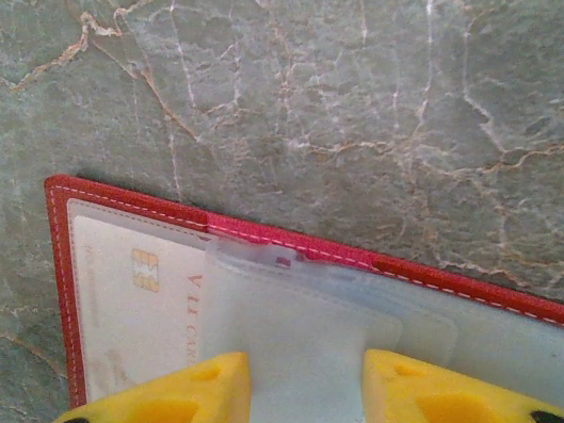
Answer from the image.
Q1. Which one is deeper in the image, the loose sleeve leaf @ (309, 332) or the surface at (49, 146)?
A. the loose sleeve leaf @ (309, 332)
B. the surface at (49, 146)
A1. B

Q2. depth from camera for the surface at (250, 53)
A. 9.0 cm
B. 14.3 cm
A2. A

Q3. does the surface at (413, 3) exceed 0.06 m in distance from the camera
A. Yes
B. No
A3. A

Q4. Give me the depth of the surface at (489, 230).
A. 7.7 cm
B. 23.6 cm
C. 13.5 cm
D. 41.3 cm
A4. A

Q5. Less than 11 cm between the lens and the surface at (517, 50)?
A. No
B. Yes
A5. B

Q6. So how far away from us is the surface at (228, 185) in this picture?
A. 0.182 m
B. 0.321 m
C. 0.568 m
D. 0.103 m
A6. D

